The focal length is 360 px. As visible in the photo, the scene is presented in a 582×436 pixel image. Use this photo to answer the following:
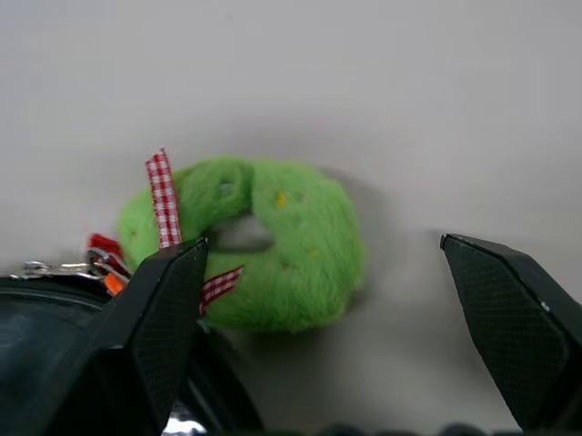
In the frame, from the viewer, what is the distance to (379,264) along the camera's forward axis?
0.113 metres

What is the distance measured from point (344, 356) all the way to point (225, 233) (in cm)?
5.3

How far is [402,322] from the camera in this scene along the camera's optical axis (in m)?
0.105

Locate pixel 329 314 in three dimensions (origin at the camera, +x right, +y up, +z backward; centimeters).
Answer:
(1.1, -2.6, -9.4)

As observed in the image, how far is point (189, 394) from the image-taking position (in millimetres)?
87

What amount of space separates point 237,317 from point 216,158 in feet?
0.161

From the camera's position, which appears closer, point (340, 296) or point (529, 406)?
point (529, 406)

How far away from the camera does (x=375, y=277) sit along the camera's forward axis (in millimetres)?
111

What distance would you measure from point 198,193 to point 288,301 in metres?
0.042

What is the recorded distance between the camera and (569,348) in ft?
0.199

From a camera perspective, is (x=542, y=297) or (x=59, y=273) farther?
(x=59, y=273)

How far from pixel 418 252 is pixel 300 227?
0.133 ft

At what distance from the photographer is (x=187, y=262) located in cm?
8.3

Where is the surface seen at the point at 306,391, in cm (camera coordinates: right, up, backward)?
(0.5, -5.0, -10.1)

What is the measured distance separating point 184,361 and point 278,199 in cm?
5.0

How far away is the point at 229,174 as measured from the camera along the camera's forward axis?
0.110 metres

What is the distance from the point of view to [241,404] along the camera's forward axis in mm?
87

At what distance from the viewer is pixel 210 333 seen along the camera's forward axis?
10.7 centimetres

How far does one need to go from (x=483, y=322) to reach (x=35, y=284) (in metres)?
0.126

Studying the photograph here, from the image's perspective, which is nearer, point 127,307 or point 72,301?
point 127,307

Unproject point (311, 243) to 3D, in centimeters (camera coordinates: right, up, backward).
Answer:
(0.7, -0.7, -9.8)
